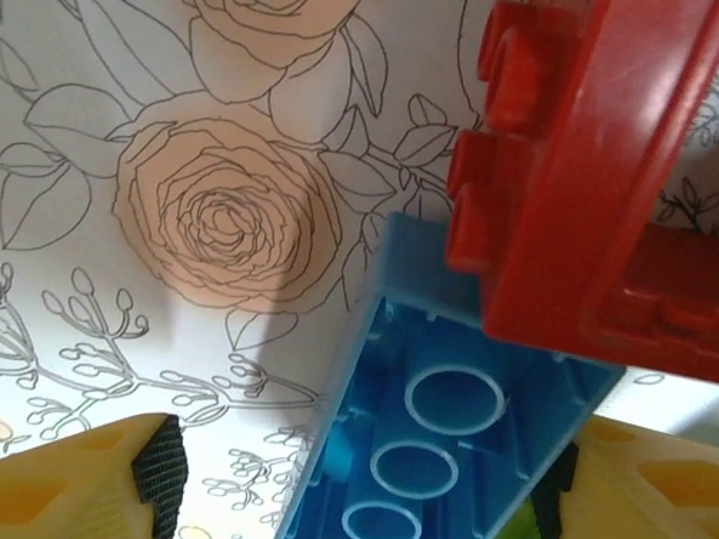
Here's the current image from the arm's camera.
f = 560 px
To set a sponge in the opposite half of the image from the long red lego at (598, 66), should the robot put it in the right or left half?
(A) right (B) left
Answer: B
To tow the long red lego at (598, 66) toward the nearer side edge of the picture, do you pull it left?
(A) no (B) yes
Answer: A
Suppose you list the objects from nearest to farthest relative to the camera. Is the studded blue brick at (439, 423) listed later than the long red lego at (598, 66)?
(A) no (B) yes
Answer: B
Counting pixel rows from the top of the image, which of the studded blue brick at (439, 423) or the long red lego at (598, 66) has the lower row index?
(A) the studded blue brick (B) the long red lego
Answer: B
